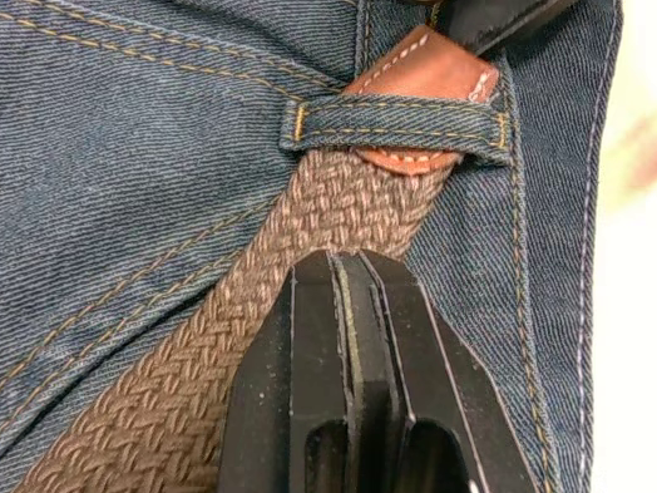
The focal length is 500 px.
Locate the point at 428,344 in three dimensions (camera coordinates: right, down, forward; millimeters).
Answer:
(13, 13, 65)

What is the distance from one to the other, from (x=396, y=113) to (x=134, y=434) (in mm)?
81

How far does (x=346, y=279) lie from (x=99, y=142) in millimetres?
60

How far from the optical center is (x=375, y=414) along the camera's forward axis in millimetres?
61

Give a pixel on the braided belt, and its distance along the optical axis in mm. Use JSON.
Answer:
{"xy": [261, 277], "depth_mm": 98}

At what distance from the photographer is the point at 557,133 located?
122mm

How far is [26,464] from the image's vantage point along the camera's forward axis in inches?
3.37

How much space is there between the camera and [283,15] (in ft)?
0.371

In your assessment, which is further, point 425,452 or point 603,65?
point 603,65

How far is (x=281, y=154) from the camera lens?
11.3 centimetres

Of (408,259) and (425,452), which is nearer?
(425,452)

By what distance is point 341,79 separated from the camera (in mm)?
120

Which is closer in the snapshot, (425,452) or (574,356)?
(425,452)

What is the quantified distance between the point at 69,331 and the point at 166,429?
29 mm

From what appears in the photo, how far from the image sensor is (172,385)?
0.086 m

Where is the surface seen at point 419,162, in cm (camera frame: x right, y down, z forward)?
(2.0, -1.8, 10.7)

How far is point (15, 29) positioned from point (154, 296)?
6.3cm

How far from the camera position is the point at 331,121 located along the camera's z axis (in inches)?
4.30
